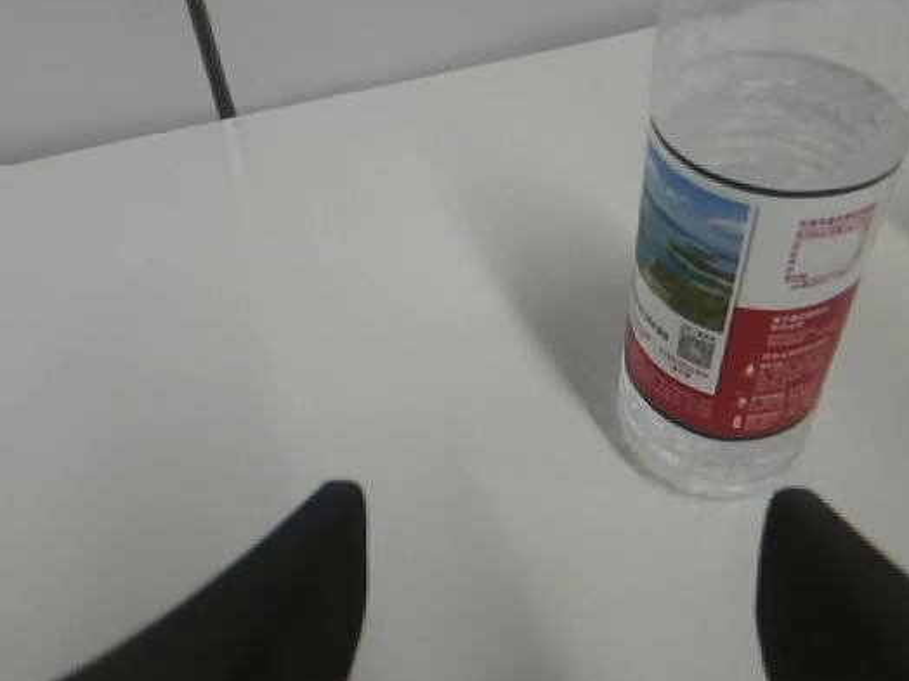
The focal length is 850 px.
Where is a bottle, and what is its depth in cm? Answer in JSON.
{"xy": [800, 33], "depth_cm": 17.3}
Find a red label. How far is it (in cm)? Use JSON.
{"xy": [781, 352], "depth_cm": 21.5}
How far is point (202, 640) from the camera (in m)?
0.08
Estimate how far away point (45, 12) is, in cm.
38.2
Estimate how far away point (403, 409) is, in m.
0.29
